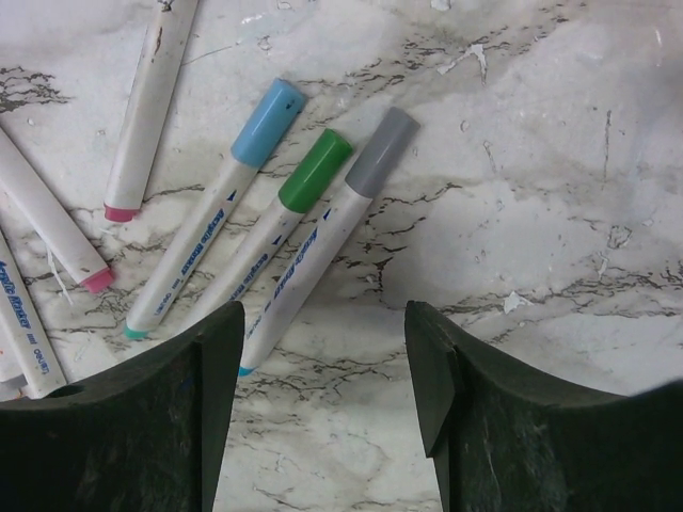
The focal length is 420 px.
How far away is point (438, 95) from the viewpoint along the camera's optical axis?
0.468ft

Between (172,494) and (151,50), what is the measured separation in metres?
0.137

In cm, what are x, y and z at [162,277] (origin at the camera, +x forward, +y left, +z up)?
(16.6, 7.1, -0.8)

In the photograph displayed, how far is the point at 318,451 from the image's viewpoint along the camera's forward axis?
0.642 feet

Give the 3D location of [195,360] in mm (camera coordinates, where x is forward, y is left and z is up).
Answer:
(99, 35, -24)

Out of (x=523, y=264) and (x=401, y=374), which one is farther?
(x=401, y=374)

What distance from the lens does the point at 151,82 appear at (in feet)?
0.488

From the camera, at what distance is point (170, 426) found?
8.4 centimetres

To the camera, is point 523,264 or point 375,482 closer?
point 523,264

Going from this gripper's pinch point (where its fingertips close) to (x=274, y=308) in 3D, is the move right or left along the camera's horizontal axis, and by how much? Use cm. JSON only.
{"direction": "left", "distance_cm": 2.1}

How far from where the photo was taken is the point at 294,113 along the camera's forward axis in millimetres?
147

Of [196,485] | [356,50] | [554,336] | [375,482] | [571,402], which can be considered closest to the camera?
[571,402]

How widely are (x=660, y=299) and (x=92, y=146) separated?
0.737ft

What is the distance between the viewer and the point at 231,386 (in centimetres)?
13.1

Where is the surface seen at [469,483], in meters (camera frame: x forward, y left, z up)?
(0.081, -0.024, -0.044)

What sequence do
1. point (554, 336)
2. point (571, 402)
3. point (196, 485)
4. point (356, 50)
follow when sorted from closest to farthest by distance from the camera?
point (571, 402) → point (196, 485) → point (356, 50) → point (554, 336)

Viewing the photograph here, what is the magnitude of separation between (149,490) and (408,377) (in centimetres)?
12.0

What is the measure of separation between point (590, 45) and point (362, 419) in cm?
16.6

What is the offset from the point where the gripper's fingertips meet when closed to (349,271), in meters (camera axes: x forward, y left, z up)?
(0.017, -0.009, 0.013)

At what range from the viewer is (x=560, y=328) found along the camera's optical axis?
16.3cm

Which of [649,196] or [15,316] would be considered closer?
[649,196]

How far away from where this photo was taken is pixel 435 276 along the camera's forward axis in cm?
16.3

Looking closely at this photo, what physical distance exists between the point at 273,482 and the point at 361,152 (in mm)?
163

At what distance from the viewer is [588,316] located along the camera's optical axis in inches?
6.30

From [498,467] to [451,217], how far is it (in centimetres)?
10.2

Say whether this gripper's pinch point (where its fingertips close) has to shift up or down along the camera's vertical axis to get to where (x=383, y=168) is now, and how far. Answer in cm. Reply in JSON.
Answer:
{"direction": "up", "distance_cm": 4.9}

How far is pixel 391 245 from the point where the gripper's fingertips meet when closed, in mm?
36
